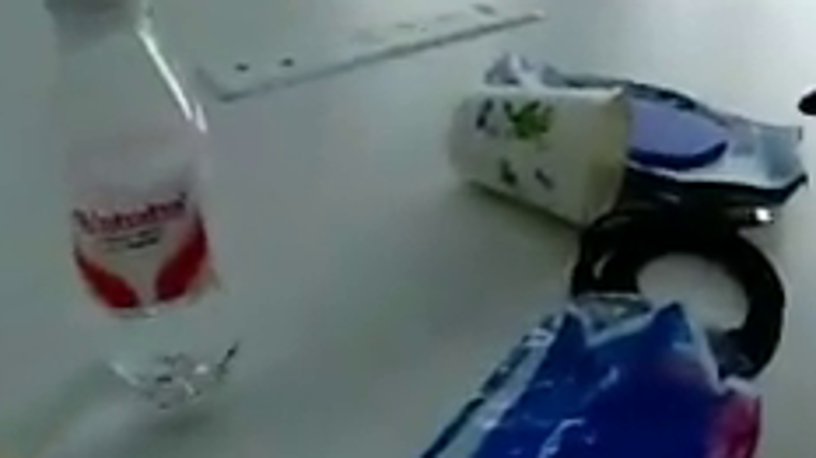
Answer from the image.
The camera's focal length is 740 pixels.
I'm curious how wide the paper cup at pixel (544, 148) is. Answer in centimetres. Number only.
6.0

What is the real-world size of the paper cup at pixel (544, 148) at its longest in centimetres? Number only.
9.4

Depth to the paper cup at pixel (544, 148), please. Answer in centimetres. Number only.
36.0

